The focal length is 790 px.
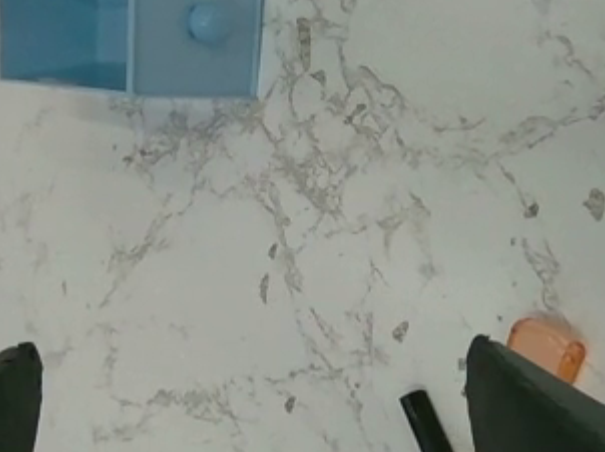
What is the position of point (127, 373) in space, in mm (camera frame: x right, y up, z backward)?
(-118, -99, -517)

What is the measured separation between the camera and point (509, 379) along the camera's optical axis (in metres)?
0.123

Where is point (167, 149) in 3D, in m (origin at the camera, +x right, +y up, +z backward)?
(-0.082, 0.047, -0.476)

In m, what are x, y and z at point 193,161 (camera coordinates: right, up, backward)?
(-0.064, 0.038, -0.457)

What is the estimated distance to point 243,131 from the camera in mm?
424

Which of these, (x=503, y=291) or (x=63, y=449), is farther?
(x=63, y=449)

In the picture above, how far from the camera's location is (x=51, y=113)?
58.3cm

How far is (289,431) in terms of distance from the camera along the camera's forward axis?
403 mm

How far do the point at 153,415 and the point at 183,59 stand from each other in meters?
0.236

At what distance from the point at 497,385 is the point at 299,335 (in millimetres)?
272

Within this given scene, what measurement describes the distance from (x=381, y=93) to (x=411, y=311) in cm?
9.8

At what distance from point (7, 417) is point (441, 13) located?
0.259 meters

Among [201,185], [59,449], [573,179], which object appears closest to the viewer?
[573,179]

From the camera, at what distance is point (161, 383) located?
0.487 metres

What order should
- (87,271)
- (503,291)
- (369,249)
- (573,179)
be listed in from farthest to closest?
(87,271), (369,249), (503,291), (573,179)

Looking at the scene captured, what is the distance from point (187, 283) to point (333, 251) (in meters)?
0.122

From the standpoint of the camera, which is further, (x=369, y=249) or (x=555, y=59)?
(x=369, y=249)

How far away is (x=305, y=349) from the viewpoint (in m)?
0.393

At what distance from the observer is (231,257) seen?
0.434 meters

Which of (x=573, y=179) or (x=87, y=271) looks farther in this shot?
(x=87, y=271)

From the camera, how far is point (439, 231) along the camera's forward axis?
33.3cm

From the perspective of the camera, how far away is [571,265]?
11.49 inches

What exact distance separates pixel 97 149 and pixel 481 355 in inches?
17.33
